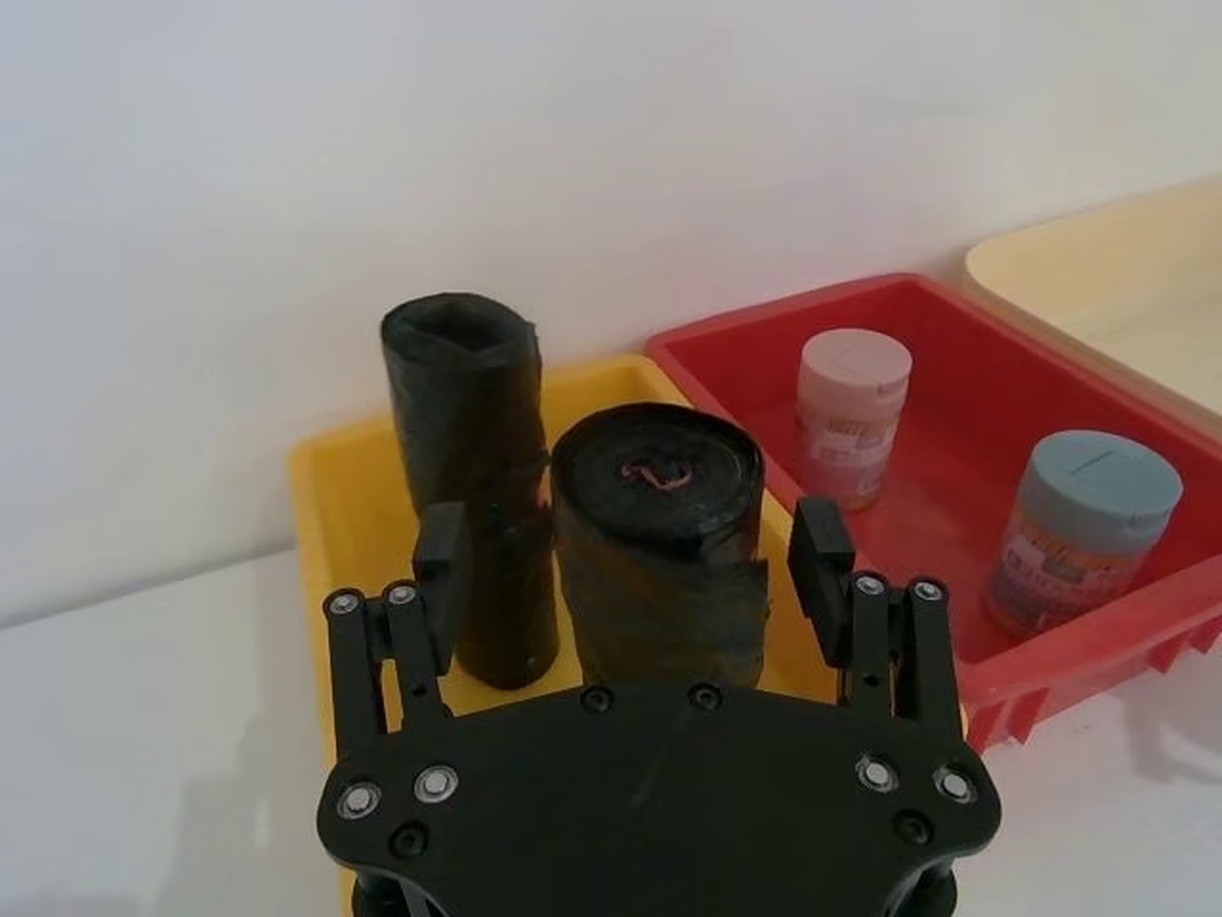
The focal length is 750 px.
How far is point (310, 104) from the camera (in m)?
0.278
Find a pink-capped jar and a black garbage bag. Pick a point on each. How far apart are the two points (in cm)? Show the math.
Pink-capped jar: pixel (854, 371), depth ≈ 35.5 cm
Black garbage bag: pixel (461, 352), depth ≈ 20.6 cm
Difference across the image ≈ 15.7 cm
Depth difference = 35.5 − 20.6 = 14.9 cm
Straight-line distance = √(difference across the image² + depth difference²) = √(15.7² + 14.9²) = 21.6 cm
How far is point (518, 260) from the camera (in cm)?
34.8
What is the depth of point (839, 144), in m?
0.394
